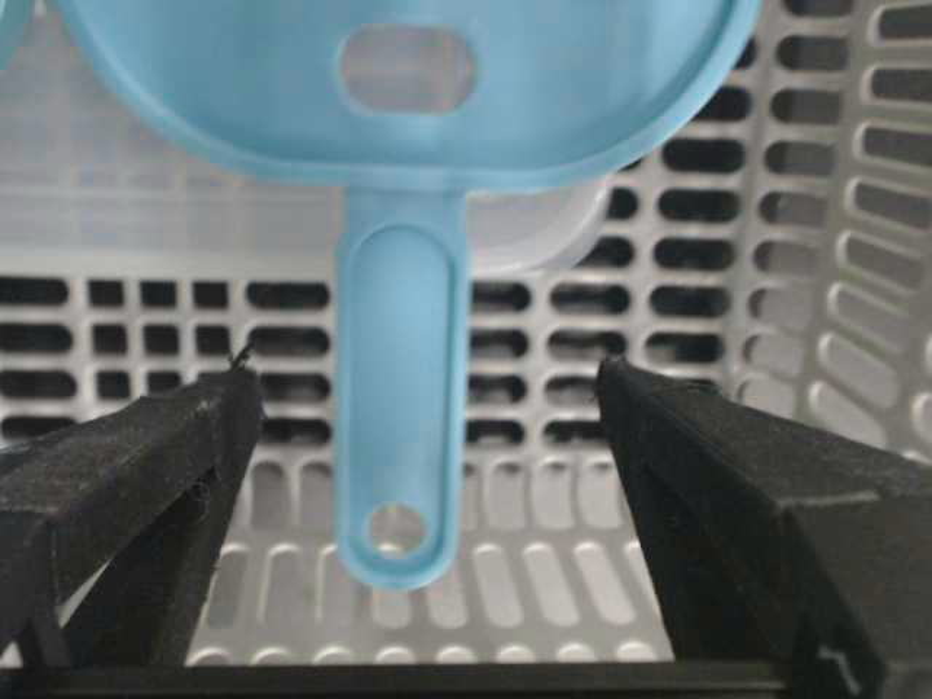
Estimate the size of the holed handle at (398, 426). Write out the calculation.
Physical span ≈ 7.9 cm
Edge pixels: (394, 587), (406, 197)
Span in pixels = √((406 − 394)² + (587 − 197)²) = 390 px
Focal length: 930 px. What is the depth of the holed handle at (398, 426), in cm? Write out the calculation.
Distance from the camera = focal length × physical span / span in pixels = 930 × 7.9 / 390 = 18.8 cm
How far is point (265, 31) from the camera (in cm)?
16.2
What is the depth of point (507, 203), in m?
0.175
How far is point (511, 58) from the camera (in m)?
0.165
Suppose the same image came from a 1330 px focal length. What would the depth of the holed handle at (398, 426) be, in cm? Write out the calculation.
Distance from the camera = focal length × physical span / span in pixels = 1330 × 7.9 / 390 = 26.9 cm
